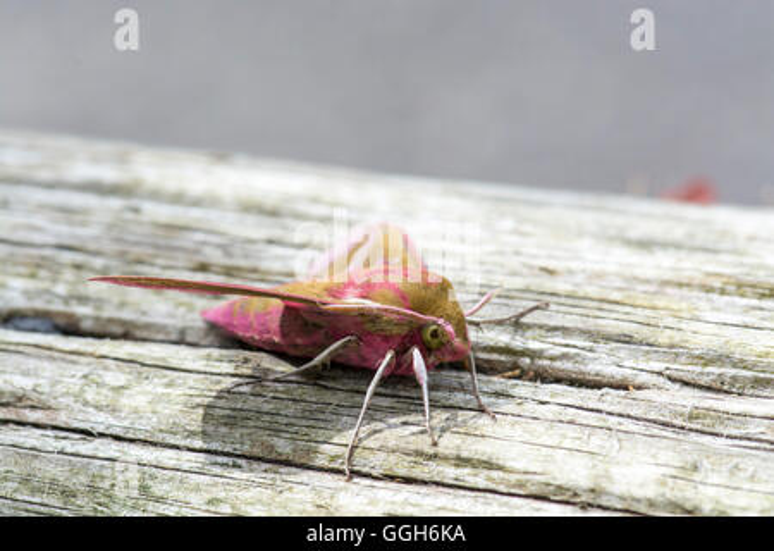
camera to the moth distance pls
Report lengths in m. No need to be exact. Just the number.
0.09
